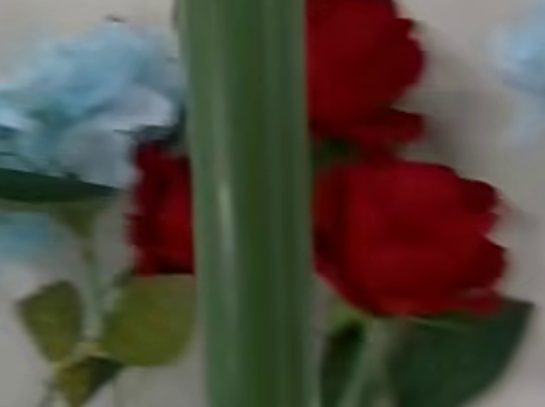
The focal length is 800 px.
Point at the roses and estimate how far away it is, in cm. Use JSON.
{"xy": [408, 235], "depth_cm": 31.1}
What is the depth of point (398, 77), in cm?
34.8
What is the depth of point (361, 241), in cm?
31.5
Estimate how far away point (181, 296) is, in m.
0.351
